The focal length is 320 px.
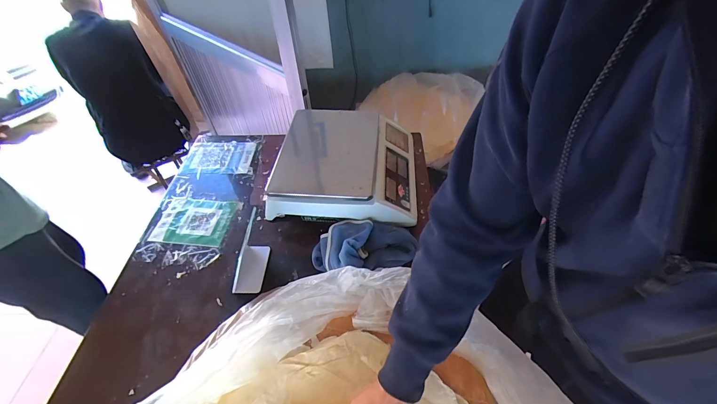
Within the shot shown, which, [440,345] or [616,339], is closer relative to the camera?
[616,339]

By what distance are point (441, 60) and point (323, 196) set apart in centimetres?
112.3

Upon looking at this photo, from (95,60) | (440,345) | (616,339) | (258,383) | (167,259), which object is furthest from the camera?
(95,60)

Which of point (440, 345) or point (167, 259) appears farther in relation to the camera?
point (167, 259)

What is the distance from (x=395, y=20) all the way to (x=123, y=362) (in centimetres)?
135.2

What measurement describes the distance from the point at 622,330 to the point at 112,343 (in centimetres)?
75.2

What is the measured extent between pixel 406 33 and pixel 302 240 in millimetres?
1041

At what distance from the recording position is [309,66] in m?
1.465

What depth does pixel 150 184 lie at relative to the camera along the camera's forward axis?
5.931ft

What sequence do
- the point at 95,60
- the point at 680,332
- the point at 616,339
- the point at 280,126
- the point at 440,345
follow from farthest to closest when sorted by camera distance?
the point at 280,126 > the point at 95,60 > the point at 440,345 > the point at 616,339 > the point at 680,332

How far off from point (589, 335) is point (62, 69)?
6.379ft

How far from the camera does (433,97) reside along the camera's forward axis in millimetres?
1270

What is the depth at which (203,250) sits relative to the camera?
28.24 inches

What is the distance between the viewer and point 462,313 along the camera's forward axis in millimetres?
394

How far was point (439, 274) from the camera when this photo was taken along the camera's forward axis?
1.287 ft

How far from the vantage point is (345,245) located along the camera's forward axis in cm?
60.0

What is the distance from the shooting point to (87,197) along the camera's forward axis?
1.918m

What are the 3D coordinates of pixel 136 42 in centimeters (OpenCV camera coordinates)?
(-109.3, -78.3, 156.1)

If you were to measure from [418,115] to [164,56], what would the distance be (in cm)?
121.7

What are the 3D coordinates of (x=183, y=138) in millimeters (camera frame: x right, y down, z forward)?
(-902, -327, 1638)

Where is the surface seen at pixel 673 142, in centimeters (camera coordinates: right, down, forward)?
(13.5, -2.5, 13.6)

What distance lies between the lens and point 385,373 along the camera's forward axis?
41.6cm

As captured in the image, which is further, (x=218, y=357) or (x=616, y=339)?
(x=218, y=357)
